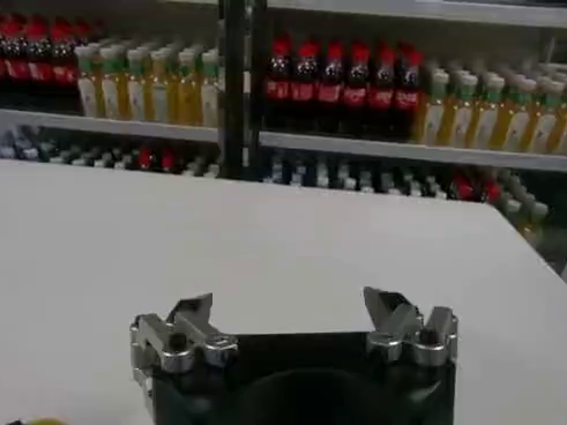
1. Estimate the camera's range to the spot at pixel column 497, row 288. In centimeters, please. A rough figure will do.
Approximately 42 cm
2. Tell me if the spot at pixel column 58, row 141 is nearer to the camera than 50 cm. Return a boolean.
False
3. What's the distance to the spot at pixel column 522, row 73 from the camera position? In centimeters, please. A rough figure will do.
Approximately 108 cm
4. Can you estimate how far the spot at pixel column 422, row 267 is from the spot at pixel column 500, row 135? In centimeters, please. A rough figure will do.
Approximately 79 cm
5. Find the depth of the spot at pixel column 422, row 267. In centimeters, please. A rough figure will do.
Approximately 44 cm
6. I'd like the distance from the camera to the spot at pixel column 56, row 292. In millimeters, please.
Approximately 362 mm
